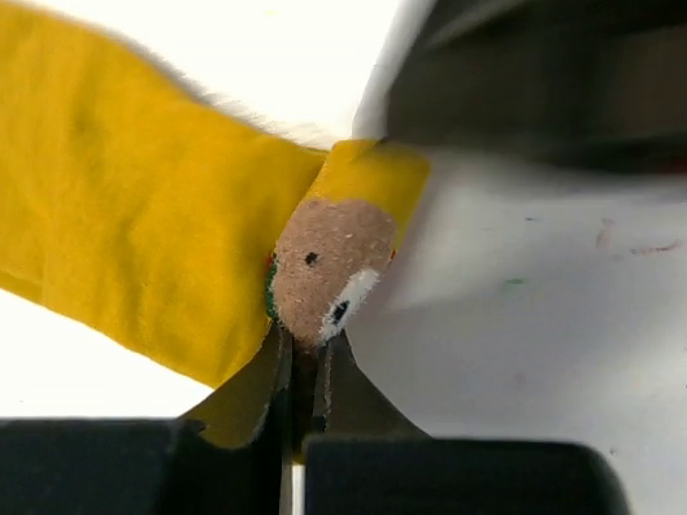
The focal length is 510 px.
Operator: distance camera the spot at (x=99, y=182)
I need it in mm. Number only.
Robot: 156
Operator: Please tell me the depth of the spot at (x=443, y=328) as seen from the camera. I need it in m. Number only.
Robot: 0.163
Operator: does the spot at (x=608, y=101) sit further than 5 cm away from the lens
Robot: Yes.
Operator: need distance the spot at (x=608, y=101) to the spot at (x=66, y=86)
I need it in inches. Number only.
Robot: 5.8
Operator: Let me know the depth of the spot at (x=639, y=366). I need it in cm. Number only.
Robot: 16.1
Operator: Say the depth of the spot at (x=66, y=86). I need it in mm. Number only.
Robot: 151
